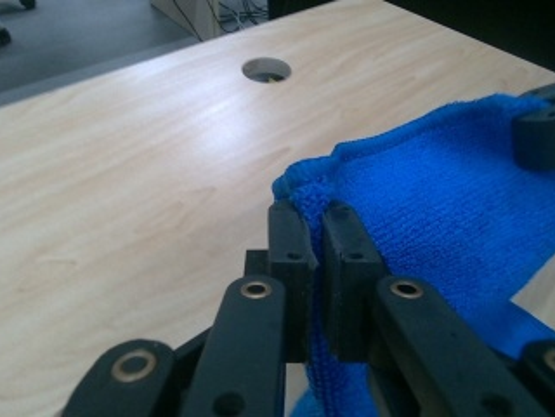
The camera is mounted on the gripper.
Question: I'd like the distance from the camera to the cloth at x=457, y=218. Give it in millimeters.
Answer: The cloth at x=457, y=218 sits about 120 millimeters away.

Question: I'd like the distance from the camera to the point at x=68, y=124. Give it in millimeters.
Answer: The point at x=68, y=124 sits about 302 millimeters away.

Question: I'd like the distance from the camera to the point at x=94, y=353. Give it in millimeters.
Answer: The point at x=94, y=353 sits about 186 millimeters away.

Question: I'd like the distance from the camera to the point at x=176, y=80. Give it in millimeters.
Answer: The point at x=176, y=80 sits about 354 millimeters away.

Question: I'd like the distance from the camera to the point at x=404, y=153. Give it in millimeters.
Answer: The point at x=404, y=153 sits about 131 millimeters away.

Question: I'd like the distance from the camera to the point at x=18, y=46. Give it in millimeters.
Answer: The point at x=18, y=46 sits about 1480 millimeters away.

